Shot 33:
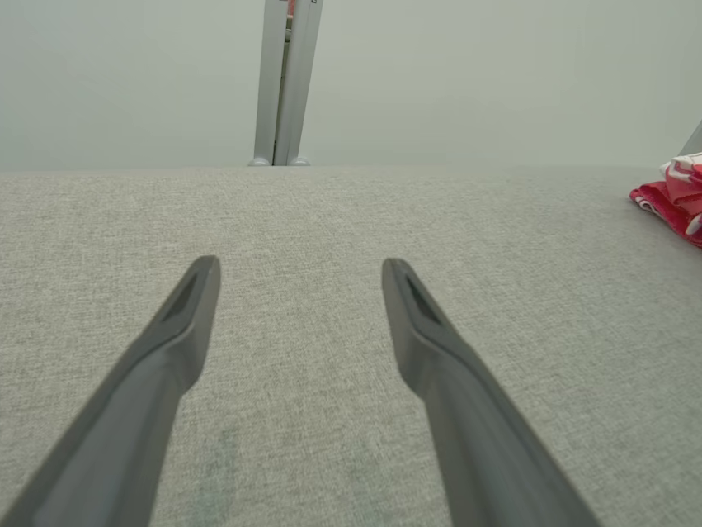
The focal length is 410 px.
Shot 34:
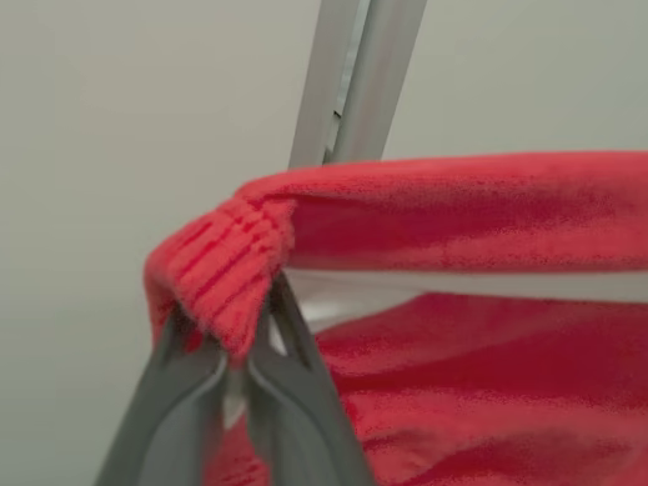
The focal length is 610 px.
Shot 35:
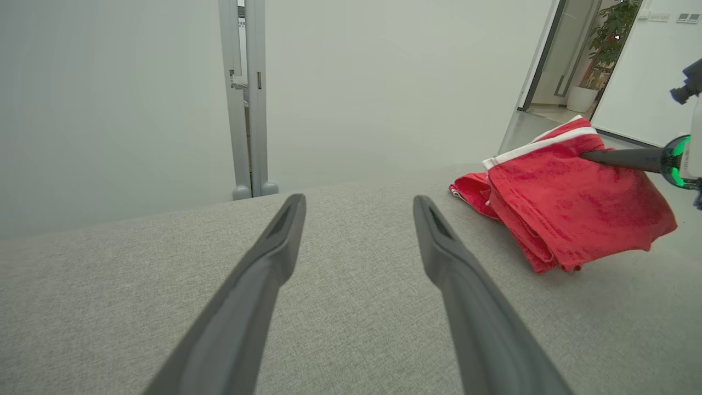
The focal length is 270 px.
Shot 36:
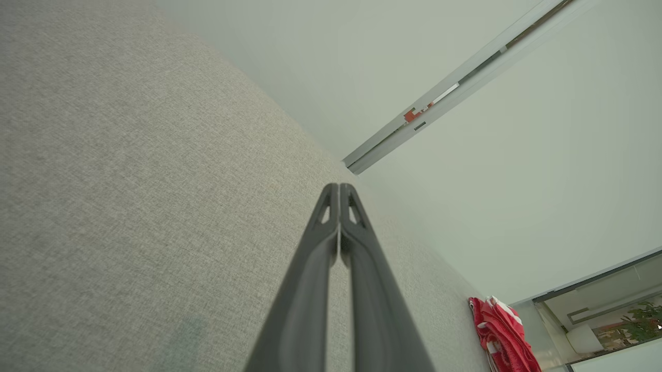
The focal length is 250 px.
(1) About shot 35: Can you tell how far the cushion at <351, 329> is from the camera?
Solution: 20.6 cm.
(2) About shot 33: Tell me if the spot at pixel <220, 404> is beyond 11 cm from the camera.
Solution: Yes.
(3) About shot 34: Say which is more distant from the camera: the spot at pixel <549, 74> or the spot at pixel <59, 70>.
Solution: The spot at pixel <549, 74>.
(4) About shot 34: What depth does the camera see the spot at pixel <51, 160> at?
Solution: 39.4 cm.
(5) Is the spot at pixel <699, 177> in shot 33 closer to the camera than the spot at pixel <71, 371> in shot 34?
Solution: Yes.
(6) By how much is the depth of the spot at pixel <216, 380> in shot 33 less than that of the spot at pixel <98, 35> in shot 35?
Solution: 25.8 cm.
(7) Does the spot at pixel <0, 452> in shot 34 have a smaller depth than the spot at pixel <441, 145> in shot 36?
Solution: Yes.
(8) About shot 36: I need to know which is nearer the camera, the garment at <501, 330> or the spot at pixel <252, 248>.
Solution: The spot at pixel <252, 248>.
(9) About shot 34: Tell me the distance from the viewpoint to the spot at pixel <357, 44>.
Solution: 44.3 cm.
